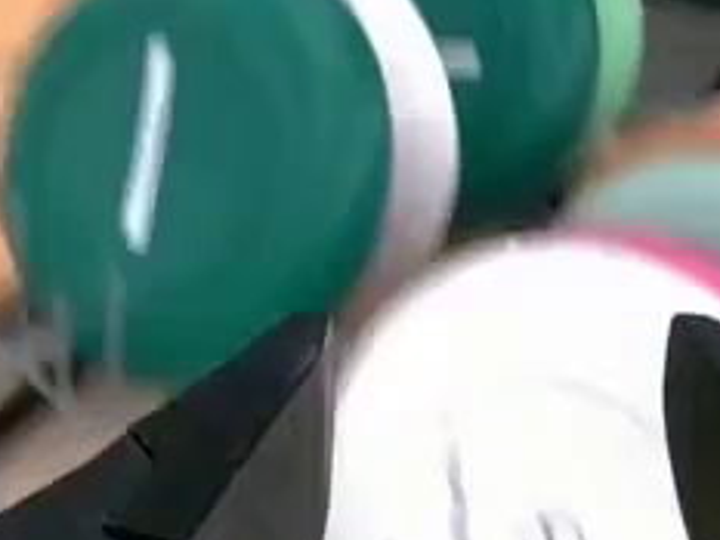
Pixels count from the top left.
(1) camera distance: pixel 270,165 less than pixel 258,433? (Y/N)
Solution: N
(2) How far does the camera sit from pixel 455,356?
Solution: It's about 39.1 cm away.
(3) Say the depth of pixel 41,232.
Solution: 55.0 cm.
